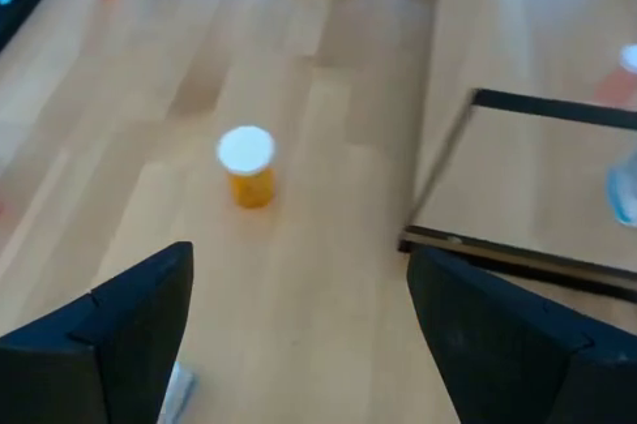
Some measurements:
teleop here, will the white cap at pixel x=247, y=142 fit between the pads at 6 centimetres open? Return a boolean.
true
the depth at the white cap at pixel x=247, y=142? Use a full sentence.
From where the picture was taken, the white cap at pixel x=247, y=142 is about 34.0 centimetres away.
